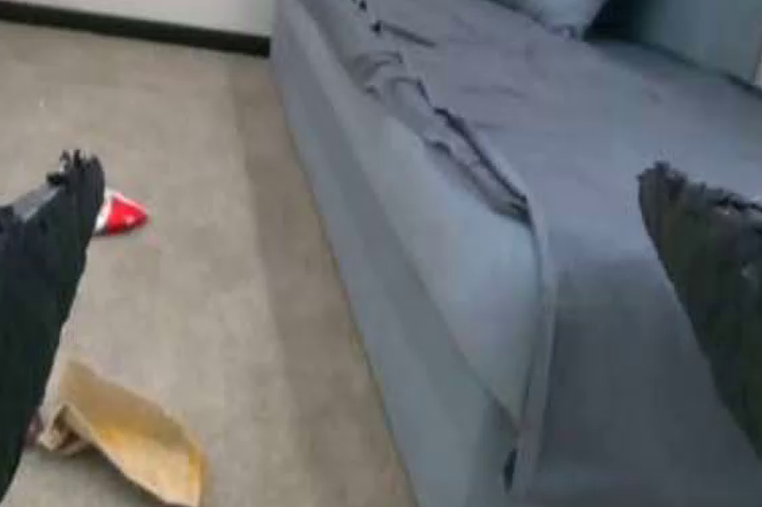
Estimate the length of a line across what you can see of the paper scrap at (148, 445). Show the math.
Actual size ≈ 16.4 cm
Edge pixels: (55, 400), (205, 473)
Size in pixels = √((205 − 55)² + (473 − 400)²) = 167 px
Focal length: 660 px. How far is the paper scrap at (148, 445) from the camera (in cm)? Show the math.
Depth = focal length × actual size / size in pixels = 660 × 16.4 / 167 = 64.8 cm
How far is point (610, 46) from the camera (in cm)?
120.6
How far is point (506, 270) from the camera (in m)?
0.546
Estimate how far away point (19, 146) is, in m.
1.240
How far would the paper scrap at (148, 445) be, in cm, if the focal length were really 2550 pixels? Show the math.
Depth = focal length × actual size / size in pixels = 2550 × 16.4 / 167 = 250.4 cm
